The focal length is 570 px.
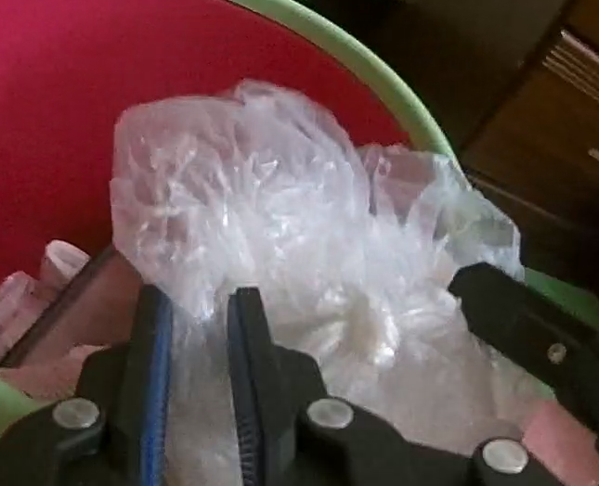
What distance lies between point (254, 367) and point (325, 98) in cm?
20.4

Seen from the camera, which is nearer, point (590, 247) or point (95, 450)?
point (95, 450)

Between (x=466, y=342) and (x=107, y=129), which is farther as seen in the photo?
(x=107, y=129)

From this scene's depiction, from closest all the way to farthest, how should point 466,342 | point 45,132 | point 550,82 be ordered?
1. point 466,342
2. point 45,132
3. point 550,82

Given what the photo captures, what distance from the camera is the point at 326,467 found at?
78 millimetres

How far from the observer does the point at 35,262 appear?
1.090ft

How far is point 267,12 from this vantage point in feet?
0.881

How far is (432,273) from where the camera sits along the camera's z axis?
0.159m

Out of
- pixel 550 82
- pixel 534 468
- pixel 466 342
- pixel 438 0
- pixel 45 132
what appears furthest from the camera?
pixel 438 0

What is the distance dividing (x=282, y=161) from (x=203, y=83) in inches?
6.78

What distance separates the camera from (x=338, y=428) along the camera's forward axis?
80 mm

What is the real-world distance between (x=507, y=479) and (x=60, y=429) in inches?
2.49

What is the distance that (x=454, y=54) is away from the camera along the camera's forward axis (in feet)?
2.145

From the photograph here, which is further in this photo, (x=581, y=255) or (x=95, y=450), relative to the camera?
(x=581, y=255)

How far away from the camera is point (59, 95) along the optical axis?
0.895 ft

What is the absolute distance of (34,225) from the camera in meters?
0.317

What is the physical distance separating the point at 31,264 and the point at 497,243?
0.924 ft

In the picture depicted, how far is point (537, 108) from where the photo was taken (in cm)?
55.9

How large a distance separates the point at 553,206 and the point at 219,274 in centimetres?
65.1

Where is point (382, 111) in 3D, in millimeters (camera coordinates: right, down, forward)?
(40, -60, 260)

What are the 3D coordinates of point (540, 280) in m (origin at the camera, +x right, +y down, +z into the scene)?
(0.346, 0.062, 0.765)

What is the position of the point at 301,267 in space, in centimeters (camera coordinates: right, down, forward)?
(0.1, 0.6, 13.7)
